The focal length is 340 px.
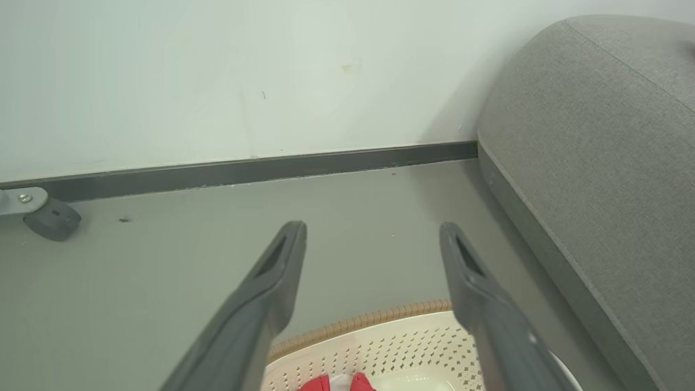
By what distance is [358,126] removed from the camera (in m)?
0.573

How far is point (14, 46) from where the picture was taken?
14.54 inches

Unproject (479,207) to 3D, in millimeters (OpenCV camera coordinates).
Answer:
(250, 23, 619)

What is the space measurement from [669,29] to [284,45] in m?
0.487

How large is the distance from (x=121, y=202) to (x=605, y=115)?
67.2 centimetres

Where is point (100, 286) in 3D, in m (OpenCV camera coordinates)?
(-0.321, 0.118, 0.439)

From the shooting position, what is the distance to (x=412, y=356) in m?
0.383

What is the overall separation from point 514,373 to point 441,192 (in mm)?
586

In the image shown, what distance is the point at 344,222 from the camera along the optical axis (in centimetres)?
55.9

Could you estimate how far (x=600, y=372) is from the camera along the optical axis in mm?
426

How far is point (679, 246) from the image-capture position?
297mm

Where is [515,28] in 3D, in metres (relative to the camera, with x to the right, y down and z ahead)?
(0.258, -0.257, 0.509)

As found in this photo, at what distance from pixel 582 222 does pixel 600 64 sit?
0.624 feet

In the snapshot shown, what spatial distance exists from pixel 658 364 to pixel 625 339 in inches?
1.54

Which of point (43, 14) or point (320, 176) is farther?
point (320, 176)

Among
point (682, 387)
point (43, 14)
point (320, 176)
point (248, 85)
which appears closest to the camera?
point (682, 387)

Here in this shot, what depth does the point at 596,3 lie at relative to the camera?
1.658 ft

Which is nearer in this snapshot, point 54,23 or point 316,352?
point 316,352

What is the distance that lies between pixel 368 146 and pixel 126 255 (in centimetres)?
41.1

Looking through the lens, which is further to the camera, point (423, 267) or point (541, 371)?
point (423, 267)

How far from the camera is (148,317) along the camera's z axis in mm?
420

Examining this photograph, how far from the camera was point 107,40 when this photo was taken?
391mm

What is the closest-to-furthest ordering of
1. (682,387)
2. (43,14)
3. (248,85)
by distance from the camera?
(682,387) → (43,14) → (248,85)
